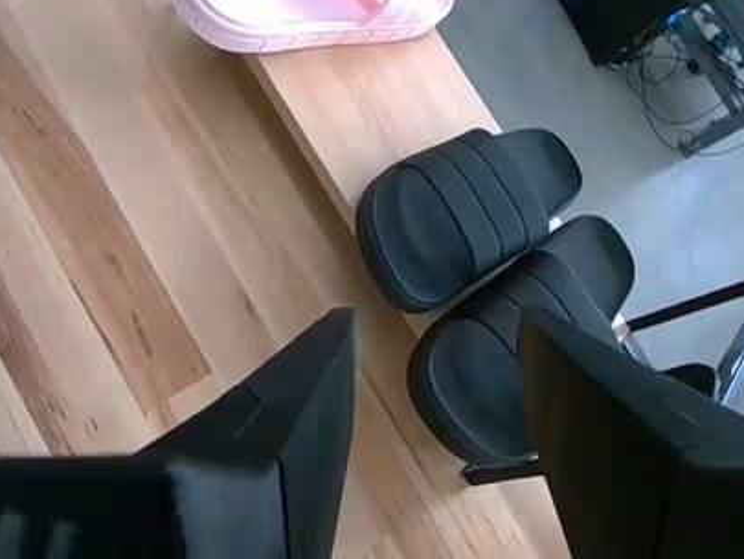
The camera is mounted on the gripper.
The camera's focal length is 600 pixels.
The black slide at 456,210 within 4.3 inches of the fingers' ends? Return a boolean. false
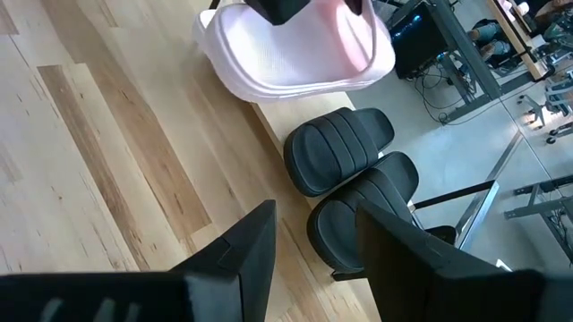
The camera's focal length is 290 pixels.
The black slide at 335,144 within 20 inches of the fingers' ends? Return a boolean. true
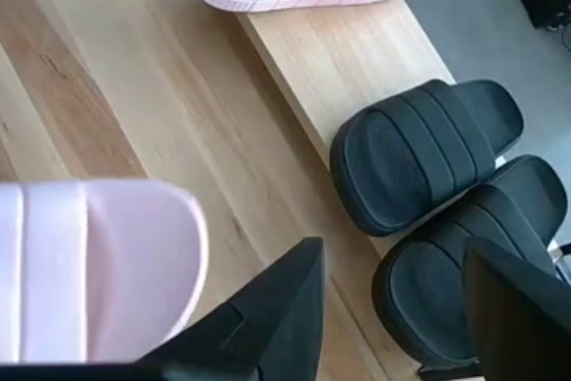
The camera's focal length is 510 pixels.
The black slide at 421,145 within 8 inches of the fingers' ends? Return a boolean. false
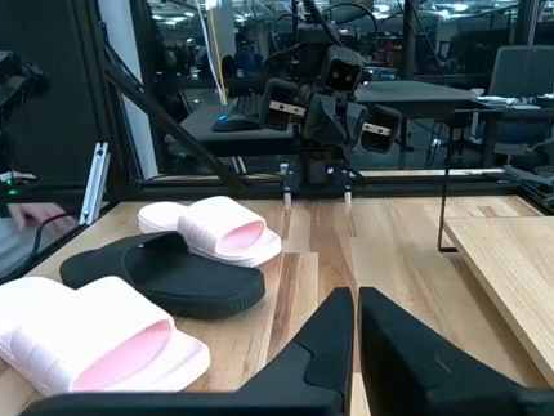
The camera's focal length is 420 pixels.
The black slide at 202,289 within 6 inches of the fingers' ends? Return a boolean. false
